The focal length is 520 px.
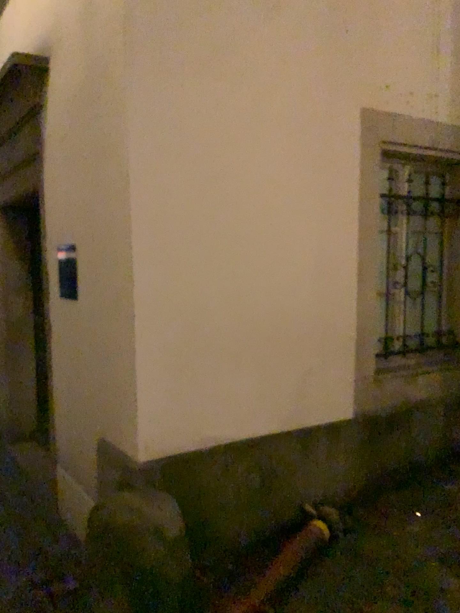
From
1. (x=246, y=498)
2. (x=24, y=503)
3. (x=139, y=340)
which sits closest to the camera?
(x=139, y=340)

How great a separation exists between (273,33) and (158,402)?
1654mm

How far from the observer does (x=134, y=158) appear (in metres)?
1.99

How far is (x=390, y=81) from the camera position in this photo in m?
2.61

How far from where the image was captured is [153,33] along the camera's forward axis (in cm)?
199

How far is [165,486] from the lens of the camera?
7.02 ft

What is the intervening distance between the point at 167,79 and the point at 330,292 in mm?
1217

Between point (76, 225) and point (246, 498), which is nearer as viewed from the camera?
point (246, 498)

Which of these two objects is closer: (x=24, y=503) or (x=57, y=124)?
(x=57, y=124)

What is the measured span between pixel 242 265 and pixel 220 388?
0.55 m

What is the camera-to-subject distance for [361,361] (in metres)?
2.71

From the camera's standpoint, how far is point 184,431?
2193 millimetres

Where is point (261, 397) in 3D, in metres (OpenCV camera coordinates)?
(0.15, 0.45, 2.38)

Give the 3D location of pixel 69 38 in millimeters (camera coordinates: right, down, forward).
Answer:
(-767, -1257, 2480)

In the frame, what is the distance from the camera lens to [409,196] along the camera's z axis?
3.06m

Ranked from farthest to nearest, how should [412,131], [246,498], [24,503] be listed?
1. [24,503]
2. [412,131]
3. [246,498]

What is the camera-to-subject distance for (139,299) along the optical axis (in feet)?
6.68

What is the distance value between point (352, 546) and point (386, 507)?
1.22 feet

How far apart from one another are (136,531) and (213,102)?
5.56ft

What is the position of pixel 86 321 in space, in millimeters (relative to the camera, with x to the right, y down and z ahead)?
(-699, 103, 2527)

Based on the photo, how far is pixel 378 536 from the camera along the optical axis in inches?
94.3

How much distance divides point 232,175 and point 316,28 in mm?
810

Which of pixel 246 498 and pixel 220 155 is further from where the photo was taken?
pixel 246 498
